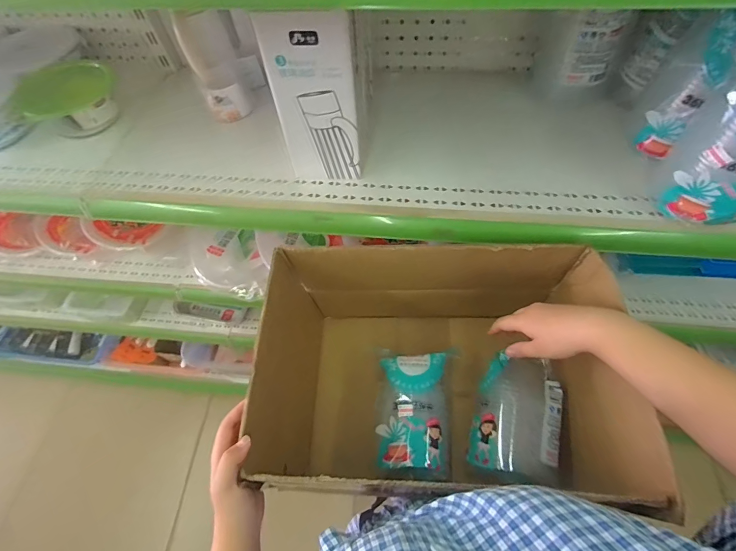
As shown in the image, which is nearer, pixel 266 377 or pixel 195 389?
pixel 266 377

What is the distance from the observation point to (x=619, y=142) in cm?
53.9

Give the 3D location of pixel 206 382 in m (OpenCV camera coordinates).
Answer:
(-0.591, 0.393, 1.347)

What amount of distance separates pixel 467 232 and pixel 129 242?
2.360ft

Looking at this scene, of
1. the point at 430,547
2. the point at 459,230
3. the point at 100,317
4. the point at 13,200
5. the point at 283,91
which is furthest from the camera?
the point at 100,317

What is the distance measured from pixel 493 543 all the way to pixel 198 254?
729mm

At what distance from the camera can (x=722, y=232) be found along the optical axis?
429mm

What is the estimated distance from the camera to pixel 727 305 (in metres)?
0.671

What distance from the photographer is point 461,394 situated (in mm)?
635

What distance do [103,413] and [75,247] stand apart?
1445 millimetres

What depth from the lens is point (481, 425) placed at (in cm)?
53.5

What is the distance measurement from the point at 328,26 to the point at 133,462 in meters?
2.315

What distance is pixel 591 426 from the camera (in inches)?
18.55

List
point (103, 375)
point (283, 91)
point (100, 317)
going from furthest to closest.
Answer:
1. point (103, 375)
2. point (100, 317)
3. point (283, 91)

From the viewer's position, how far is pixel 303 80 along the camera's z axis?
0.409 metres

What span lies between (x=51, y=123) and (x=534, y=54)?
0.801 m

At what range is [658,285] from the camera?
696 millimetres

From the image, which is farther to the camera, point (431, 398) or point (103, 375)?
point (103, 375)

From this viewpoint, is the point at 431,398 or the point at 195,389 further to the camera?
the point at 195,389

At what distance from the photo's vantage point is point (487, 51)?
2.047 feet

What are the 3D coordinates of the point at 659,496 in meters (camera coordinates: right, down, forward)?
(0.264, 0.200, 0.332)

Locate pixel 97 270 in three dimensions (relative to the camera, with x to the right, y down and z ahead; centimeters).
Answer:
(-59.4, -1.0, 80.7)

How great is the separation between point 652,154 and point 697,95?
0.262 ft
